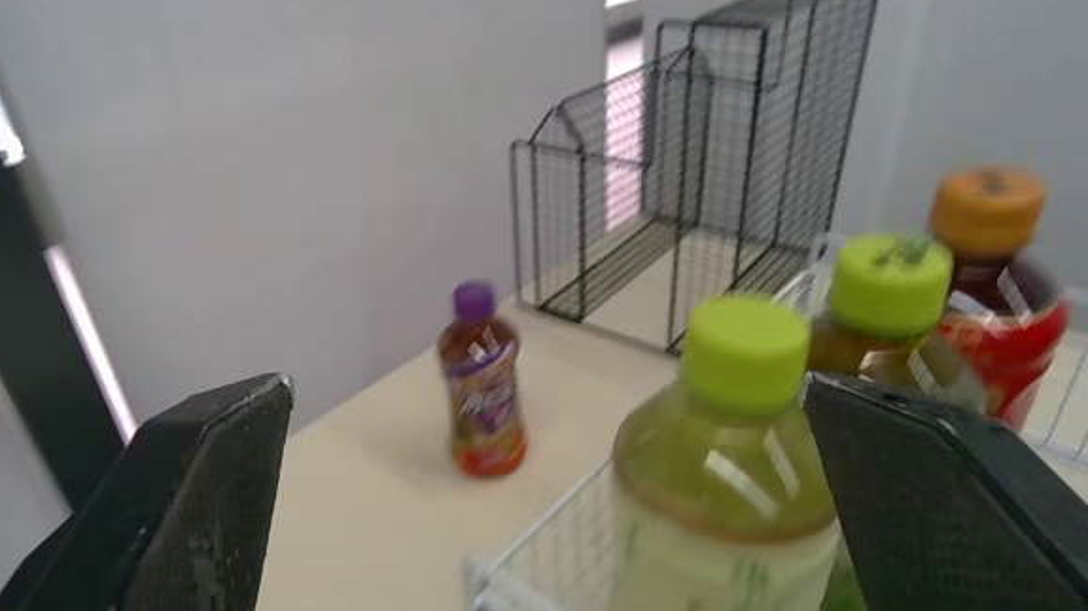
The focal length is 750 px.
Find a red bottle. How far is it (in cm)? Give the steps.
Pixel: (479, 343)
Edge pixels: (448, 382), (516, 376)
Apparent size = √((516 − 448)² + (382 − 376)²) = 68 px
True size ≈ 4.8 cm
Distance = focal length × true size / apparent size = 750 × 4.8 / 68 = 52.9 cm
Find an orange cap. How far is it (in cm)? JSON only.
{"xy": [988, 205], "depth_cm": 23.5}
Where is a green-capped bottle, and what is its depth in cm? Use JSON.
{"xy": [729, 532], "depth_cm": 18.6}
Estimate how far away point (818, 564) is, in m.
0.191
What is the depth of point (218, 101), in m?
0.676
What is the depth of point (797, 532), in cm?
18.4
